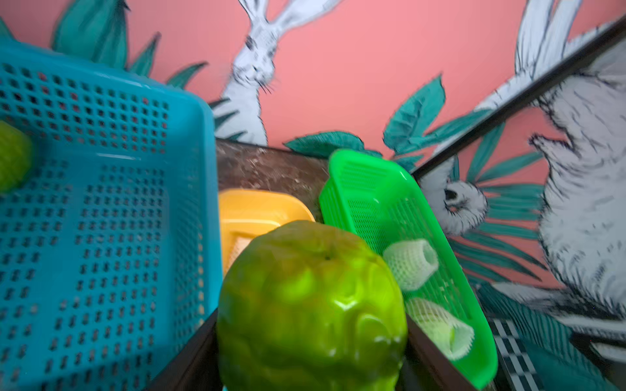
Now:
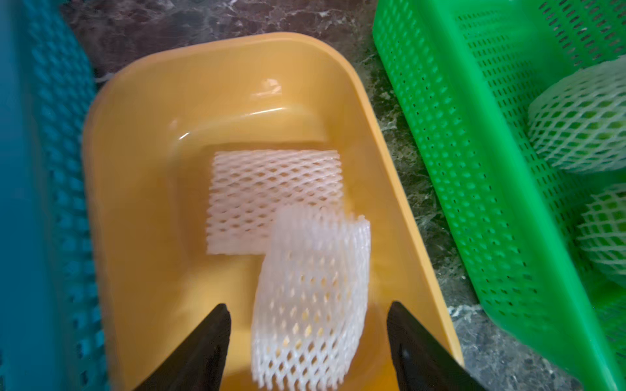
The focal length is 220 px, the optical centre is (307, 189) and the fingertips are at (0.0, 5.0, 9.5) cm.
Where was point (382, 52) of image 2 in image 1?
[322, 208]
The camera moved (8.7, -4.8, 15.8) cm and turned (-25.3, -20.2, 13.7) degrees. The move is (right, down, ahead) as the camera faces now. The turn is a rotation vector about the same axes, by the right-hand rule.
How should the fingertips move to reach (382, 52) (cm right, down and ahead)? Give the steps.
Match in image 1: (322, 208)
Lens distortion: small, but non-square pixels can throw off triangulation
Depth: about 20.5 cm
Right of the camera: about 7.0 cm
Down from the camera: about -12.0 cm
Offset = (right, down, depth) - fingertips = (7.0, -12.0, 20.5) - (0.0, 5.0, 9.5) = (7.0, -17.0, 11.0) cm
Between the fingers? no
